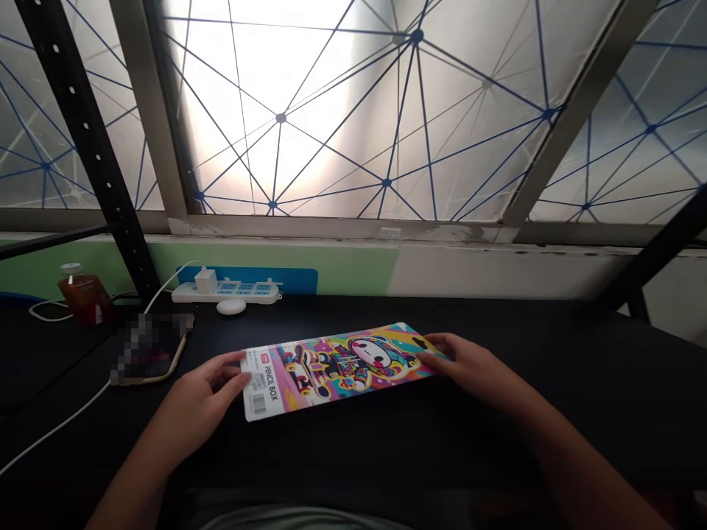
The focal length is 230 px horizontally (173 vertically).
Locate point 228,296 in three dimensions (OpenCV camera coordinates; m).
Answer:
(-0.274, 0.092, 0.466)

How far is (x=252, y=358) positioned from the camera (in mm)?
303

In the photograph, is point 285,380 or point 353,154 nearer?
point 285,380

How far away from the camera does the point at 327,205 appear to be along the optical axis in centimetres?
55.6

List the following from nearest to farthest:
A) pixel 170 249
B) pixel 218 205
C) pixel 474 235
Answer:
pixel 170 249 → pixel 218 205 → pixel 474 235

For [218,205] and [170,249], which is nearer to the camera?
[170,249]

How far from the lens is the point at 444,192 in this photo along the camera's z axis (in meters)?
0.608

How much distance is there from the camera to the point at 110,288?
0.453 metres

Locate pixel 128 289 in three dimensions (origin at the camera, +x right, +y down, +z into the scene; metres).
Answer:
(-0.550, 0.080, 0.461)

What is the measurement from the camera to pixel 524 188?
63.0 centimetres

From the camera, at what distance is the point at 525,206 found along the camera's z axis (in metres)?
0.662

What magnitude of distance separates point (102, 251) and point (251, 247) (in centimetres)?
38.3

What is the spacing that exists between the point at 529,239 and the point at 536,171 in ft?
0.707

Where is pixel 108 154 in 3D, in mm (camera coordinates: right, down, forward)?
(-412, -252, 305)

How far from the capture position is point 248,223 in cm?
53.0

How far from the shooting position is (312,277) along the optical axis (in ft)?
1.877

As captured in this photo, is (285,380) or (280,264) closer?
(285,380)

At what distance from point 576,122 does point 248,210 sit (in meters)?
0.700

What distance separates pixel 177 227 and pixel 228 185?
186 mm

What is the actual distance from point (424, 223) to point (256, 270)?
44.3 centimetres

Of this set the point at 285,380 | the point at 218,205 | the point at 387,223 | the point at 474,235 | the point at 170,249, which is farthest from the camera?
the point at 474,235

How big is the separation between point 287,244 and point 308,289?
170 millimetres

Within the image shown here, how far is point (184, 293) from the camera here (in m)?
0.441
